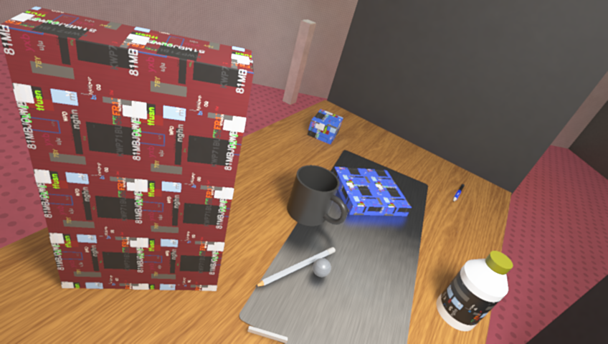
Determine whether the box near column 325, row 126 is positioned at a distance of less than 500 millimeters from the camera. Answer: no
Not the pixel distance, the real one: how far is the box near column 325, row 126 from the pencil near column 295, row 267, in mm? Roughly is fine. Tell me briefly. Answer: 413 millimeters or so.
Find the depth of the spot at pixel column 36, row 68. Give it in mm. Roughly is fine. Tell me briefly. Answer: Somewhere near 260 millimeters.
